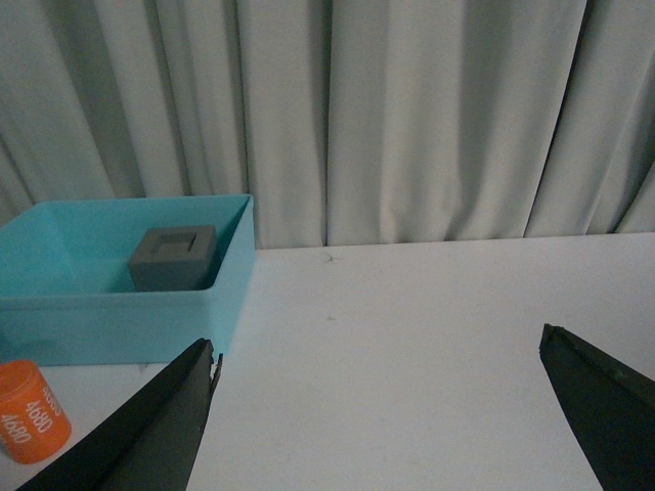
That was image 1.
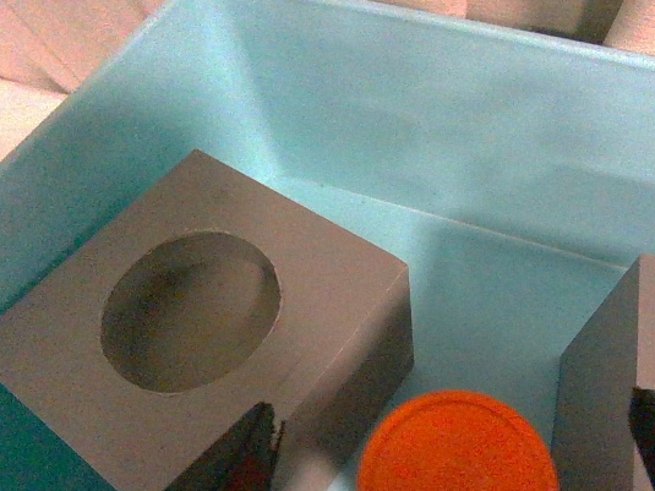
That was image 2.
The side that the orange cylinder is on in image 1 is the left.
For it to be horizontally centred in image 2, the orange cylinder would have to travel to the left.
